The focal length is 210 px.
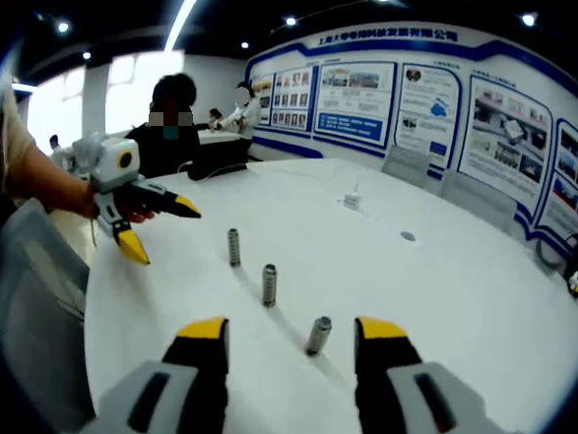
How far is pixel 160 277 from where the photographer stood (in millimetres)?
244

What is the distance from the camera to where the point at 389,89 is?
1.778m

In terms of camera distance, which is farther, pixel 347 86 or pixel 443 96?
pixel 347 86

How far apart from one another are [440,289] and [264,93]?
4.367 meters

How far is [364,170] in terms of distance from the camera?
99.5cm

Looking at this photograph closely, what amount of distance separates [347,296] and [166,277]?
250mm

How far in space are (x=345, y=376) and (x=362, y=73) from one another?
9.058ft

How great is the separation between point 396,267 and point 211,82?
4882 mm

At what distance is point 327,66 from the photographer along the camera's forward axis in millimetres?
2331

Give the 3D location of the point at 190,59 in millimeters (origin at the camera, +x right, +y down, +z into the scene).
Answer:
(-2089, -3339, 3053)

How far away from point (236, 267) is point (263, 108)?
13.767ft

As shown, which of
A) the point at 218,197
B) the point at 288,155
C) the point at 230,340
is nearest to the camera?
the point at 230,340

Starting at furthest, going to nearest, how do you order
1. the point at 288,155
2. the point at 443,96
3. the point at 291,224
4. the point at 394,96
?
the point at 288,155
the point at 394,96
the point at 443,96
the point at 291,224

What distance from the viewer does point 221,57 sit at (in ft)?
11.225

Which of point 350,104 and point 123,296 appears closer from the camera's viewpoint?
point 123,296

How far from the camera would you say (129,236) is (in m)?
0.186

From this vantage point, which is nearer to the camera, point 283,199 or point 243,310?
point 243,310

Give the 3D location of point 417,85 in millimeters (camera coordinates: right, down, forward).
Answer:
(1307, -1378, 1509)

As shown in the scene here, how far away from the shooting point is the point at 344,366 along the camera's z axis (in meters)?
0.161

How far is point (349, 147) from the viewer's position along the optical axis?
2.466 metres

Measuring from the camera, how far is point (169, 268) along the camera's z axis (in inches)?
10.37

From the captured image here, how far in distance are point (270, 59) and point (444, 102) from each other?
334.7 centimetres

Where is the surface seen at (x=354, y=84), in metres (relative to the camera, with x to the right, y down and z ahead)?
(0.809, -1.664, 2.101)
